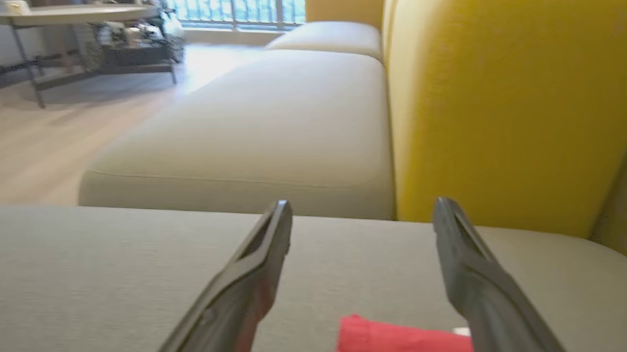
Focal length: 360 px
Find the depth of the low table @ [75, 18]. (in inches) Return JSON.
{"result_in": 69.1}
Depth reading at the surface at [162, 291]? (in inches) Return JSON.
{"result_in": 13.2}
What is the Euclidean distance between the surface at [509, 132] and the low table @ [75, 18]? (in inches) Return JSON.
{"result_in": 81.1}
